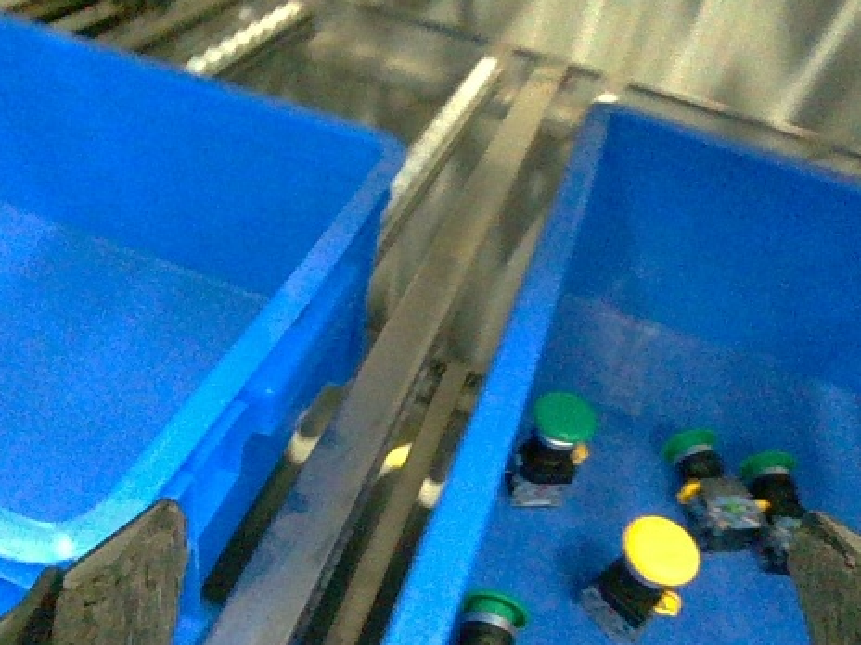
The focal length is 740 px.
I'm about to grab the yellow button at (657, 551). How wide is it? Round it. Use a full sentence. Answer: The real width of the yellow button at (657, 551) is roughly 4 cm.
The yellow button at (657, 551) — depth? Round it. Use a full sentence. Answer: The yellow button at (657, 551) has a depth from the camera of 39 cm.
